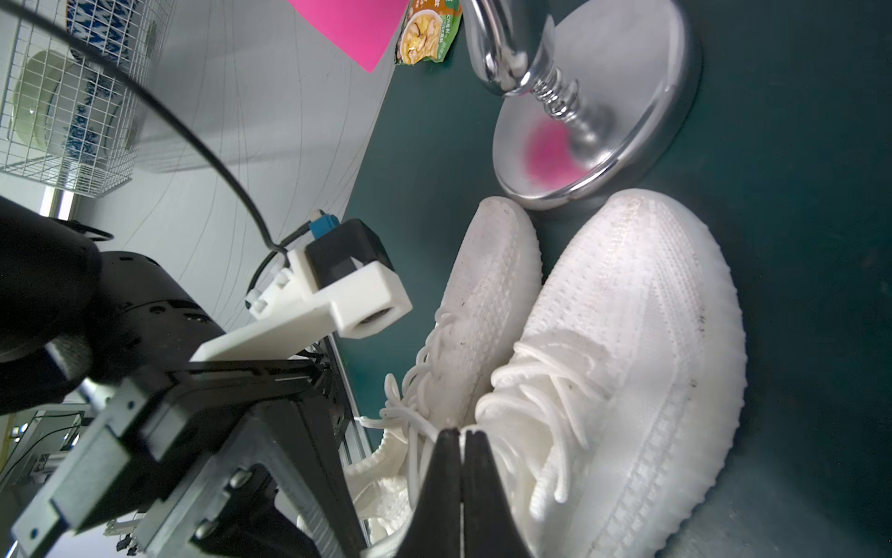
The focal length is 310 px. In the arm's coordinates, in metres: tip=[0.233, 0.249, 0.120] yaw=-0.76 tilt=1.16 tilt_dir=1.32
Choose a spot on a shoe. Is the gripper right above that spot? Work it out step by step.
Shoe: pixel (608, 413)
Going straight down, the gripper lands at: (548, 451)
Error right in the image ~ 0.018 m
Error up in the image ~ 0.013 m
Image right, in the arm's axes = (cos(yaw), sin(yaw)) = (cos(-0.76), sin(-0.76)) = (0.725, -0.689)
Image up, in the arm's axes = (-sin(yaw), cos(yaw)) = (0.689, 0.725)
Move = error right * image right + error up * image up = 0.018 * (0.725, -0.689) + 0.013 * (0.689, 0.725) = (0.022, -0.003) m
Goal = tip + move = (0.233, 0.249) + (0.022, -0.003) = (0.255, 0.246) m
Length of the move = sqrt(0.022**2 + (-0.003)**2) = 0.022 m
Lined up (within 0.02 m)? 0.022 >= 0.02, so no
